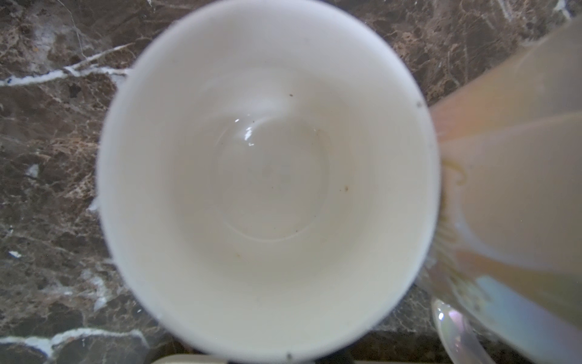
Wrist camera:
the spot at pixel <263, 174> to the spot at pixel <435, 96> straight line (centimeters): 14
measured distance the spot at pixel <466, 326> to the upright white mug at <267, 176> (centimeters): 13
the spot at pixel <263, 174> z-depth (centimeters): 11
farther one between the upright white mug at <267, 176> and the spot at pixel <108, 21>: spot at pixel <108, 21>
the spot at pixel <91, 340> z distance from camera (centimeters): 13
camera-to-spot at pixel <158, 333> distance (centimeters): 13
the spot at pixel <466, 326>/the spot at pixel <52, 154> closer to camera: spot at pixel <466, 326>
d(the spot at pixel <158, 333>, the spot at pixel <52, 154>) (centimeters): 13
